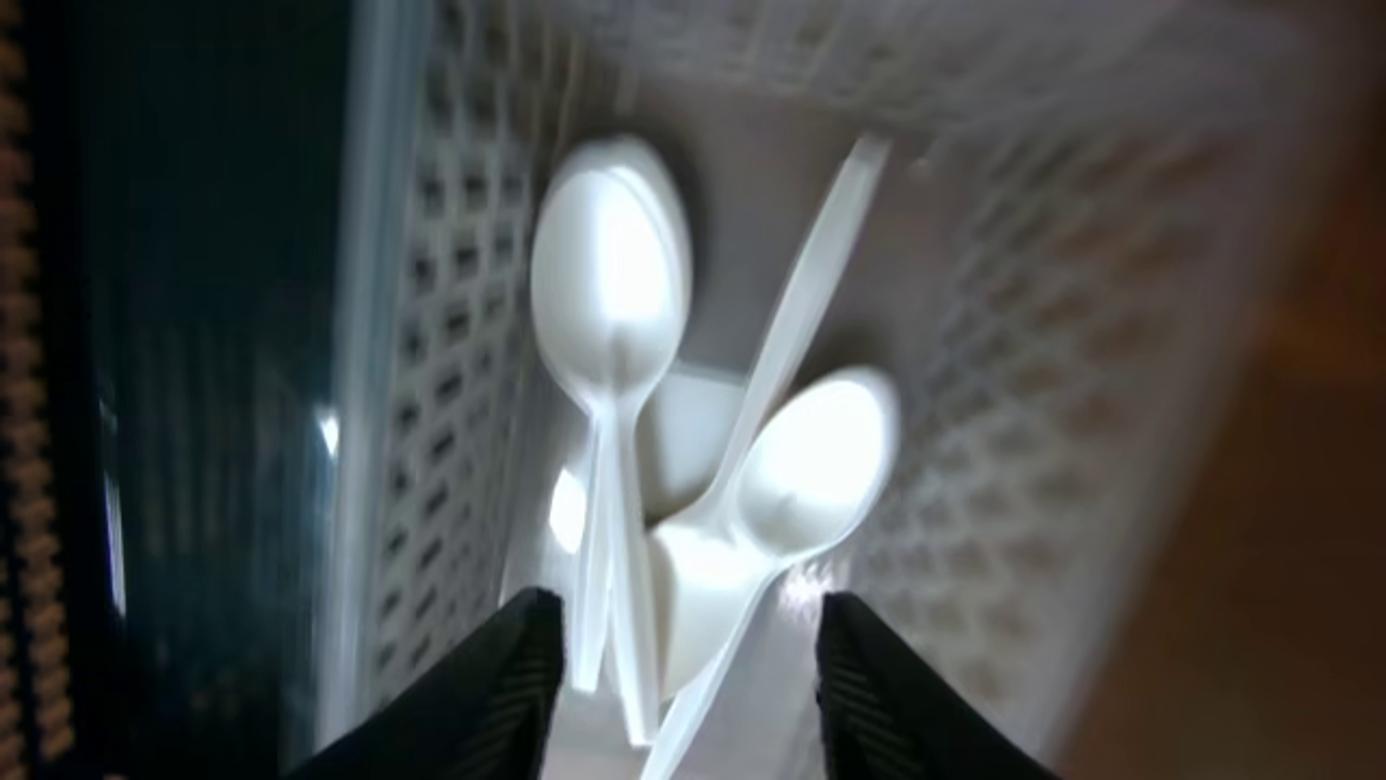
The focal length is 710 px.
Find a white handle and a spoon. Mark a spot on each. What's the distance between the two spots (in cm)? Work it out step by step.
White handle: at (826, 252), depth ≈ 19.1 cm
Spoon: at (613, 274), depth ≈ 17.7 cm
Difference across the image ≈ 5.7 cm
Depth difference = 19.1 - 17.7 = 1.4 cm
Distance = sqrt(difference across the image^2 + depth difference^2) = sqrt(5.7^2 + 1.4^2) = 5.9 cm
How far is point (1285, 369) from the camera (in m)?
0.20
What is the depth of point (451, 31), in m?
0.11
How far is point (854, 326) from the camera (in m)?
0.20
